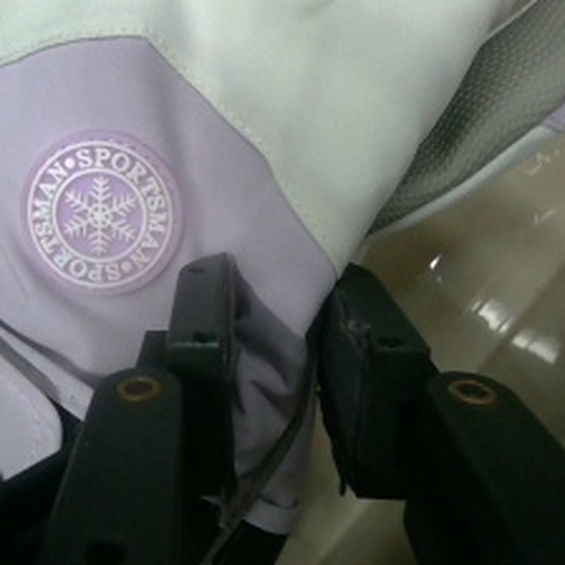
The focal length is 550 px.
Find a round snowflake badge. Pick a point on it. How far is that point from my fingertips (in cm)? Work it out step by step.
Where the fingertips would meet: at (261, 311), depth ≈ 11.2 cm
Round snowflake badge: at (102, 213), depth ≈ 8.6 cm
Forward = object depth − fingertip depth = 8.6 − 11.2 = -2.6 cm
Right of the fingertips ≈ -2.7 cm
Down from the fingertips ≈ -1.7 cm
Total distance = √(forward² + right² + down²) = √((-2.6)² + (-2.7)² + (-1.7)²) = 4.1 cm
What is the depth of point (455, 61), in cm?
8.5
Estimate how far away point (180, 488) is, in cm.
5.4
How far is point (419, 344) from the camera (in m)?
0.07
